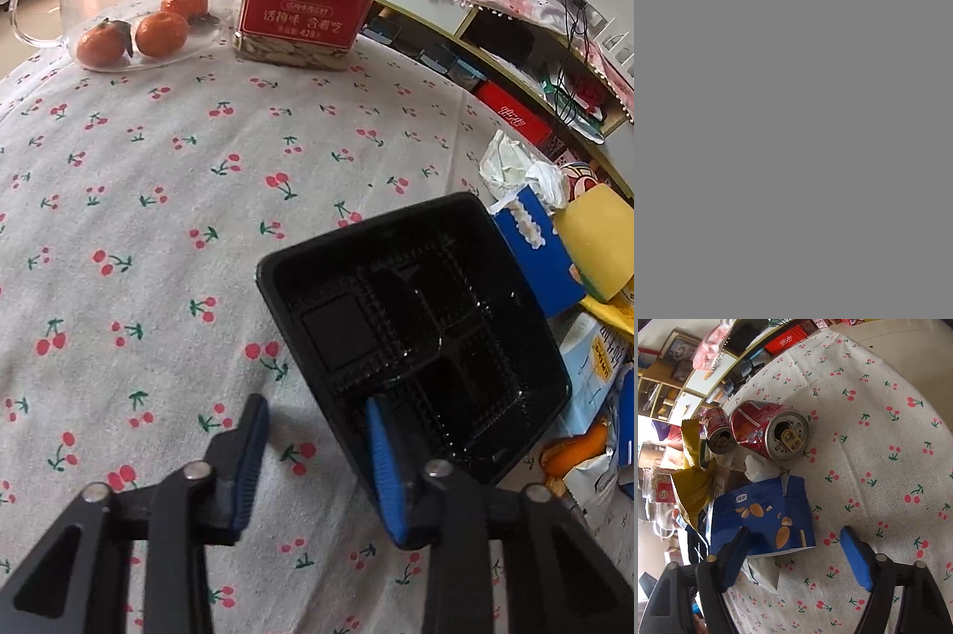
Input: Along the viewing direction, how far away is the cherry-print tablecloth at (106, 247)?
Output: 0.127 m
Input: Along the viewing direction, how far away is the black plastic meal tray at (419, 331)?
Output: 0.137 m
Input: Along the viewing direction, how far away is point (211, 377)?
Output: 0.124 m
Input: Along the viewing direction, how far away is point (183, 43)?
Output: 0.173 m
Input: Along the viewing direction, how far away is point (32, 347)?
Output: 0.104 m
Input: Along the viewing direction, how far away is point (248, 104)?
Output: 0.174 m
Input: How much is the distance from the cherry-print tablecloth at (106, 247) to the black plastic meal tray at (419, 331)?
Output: 0.139 m
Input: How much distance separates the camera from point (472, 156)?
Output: 0.221 m
